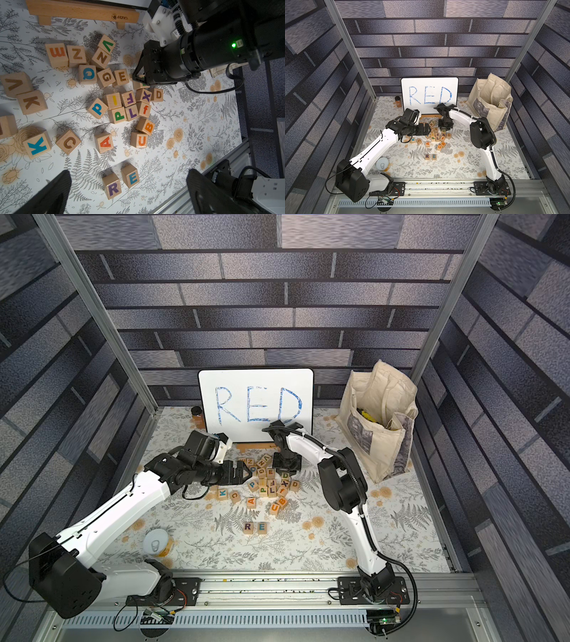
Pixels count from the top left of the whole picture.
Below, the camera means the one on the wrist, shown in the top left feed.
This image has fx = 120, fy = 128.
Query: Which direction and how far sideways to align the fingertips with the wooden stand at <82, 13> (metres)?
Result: 0.076 metres to the left.
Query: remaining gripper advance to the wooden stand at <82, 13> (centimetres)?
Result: Approximately 18.6 centimetres.
